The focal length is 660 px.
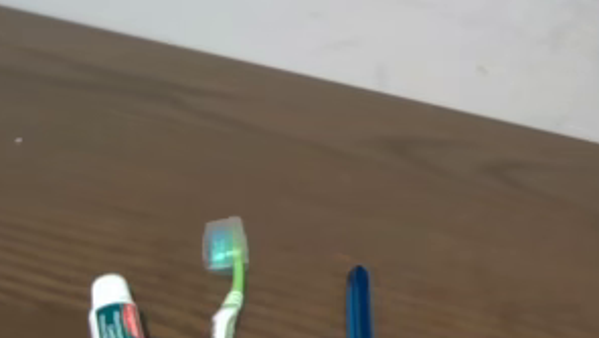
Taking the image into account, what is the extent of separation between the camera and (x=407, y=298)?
371mm

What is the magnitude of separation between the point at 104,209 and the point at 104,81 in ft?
0.591

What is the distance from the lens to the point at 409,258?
40.4 centimetres

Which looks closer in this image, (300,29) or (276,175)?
(276,175)

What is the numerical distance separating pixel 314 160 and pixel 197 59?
190 millimetres

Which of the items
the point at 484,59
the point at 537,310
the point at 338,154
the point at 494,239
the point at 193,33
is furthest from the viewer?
the point at 193,33

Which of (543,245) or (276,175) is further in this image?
(276,175)

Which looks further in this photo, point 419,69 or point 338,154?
point 419,69

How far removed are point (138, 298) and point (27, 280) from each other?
0.182ft

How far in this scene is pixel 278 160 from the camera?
0.491 metres

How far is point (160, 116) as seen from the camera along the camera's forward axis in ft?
1.734

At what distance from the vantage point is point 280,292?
0.368 meters

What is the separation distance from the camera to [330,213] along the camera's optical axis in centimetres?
43.8

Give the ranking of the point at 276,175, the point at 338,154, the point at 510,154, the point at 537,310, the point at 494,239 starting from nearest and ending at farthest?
1. the point at 537,310
2. the point at 494,239
3. the point at 276,175
4. the point at 338,154
5. the point at 510,154

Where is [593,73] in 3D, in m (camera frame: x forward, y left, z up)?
(0.557, -0.262, 0.087)

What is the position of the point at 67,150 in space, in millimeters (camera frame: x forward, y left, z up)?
(471, 148, 11)

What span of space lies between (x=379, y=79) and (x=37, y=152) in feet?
0.959

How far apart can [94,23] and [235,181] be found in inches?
11.26

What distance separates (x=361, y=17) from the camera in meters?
0.592

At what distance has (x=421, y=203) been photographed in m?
0.462

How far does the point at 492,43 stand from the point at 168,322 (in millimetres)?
377

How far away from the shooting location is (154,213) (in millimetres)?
420

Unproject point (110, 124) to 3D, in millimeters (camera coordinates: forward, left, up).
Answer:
(507, 131, 30)
